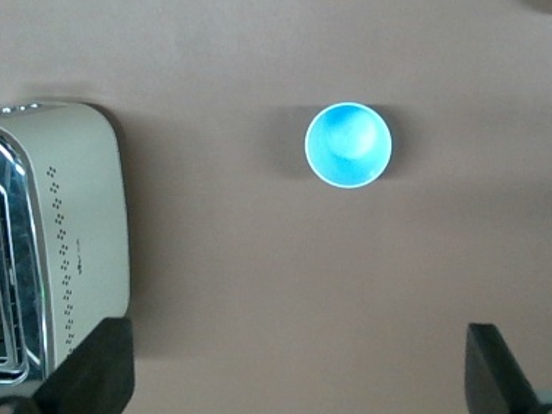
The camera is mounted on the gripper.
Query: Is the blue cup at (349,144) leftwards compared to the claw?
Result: No
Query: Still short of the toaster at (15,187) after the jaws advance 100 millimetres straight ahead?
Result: Yes
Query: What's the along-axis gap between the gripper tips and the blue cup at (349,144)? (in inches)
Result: About 16.6 inches, forward only.
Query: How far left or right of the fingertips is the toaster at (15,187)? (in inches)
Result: Roughly 9.2 inches left for the toaster at (15,187).
